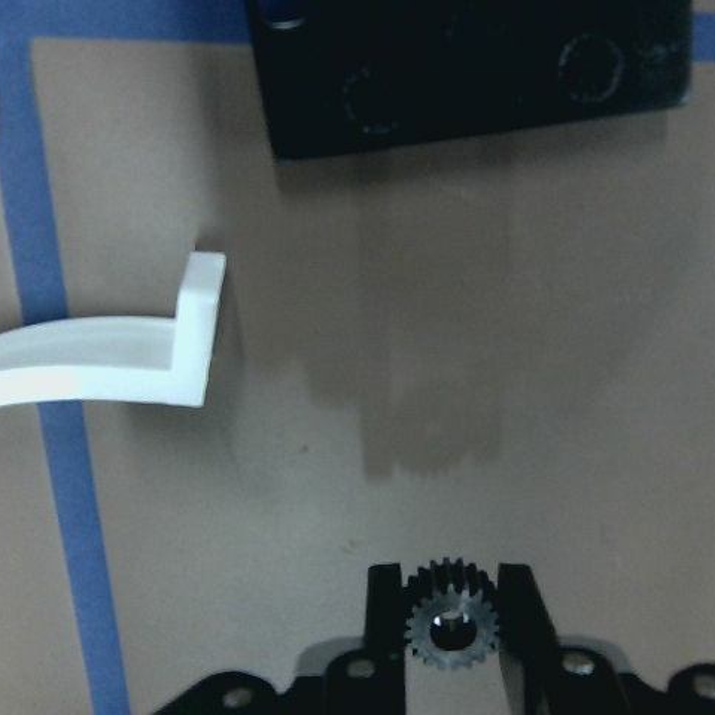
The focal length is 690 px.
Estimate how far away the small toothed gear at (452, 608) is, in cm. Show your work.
True size ≈ 2.1 cm
Edge pixels: (452, 563), (452, 668)
Size in pixels = 668 − 563 = 105 px
Distance = focal length × true size ÷ size in pixels = 690 × 2.1 ÷ 105 = 13.8 cm
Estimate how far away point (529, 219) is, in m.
0.162
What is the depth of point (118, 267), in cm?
15.2
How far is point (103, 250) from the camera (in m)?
0.151
